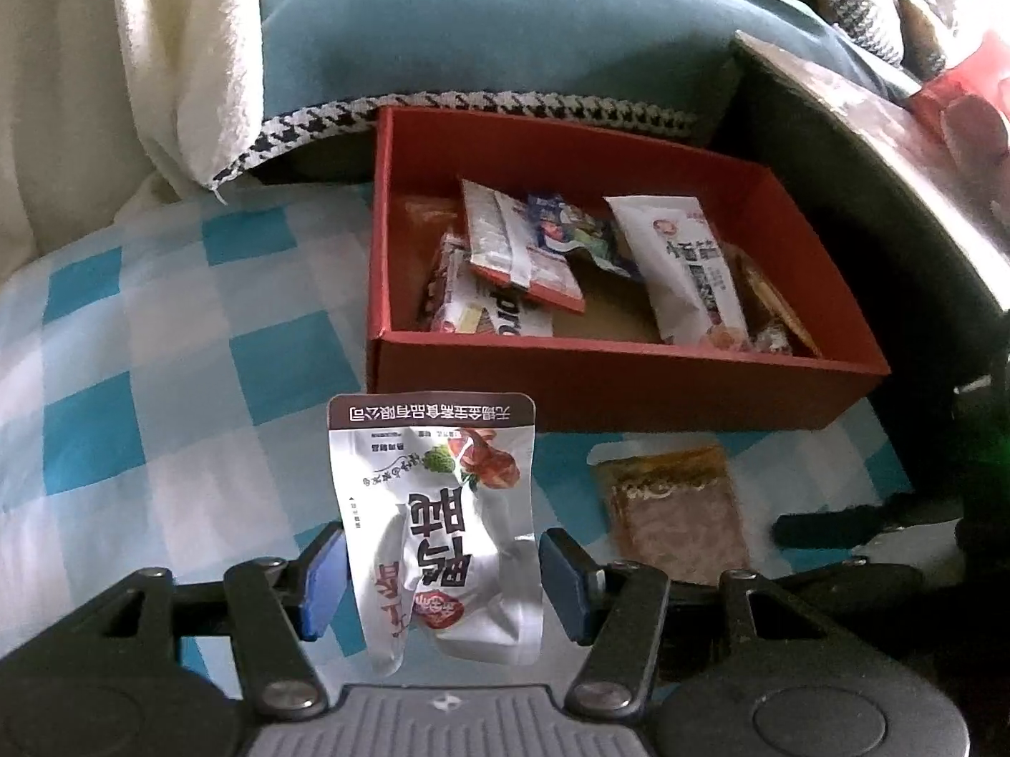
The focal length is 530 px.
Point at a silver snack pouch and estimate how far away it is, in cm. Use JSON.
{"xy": [442, 532], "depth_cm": 15.5}
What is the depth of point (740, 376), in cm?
22.3
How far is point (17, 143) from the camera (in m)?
0.217
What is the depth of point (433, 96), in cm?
28.5
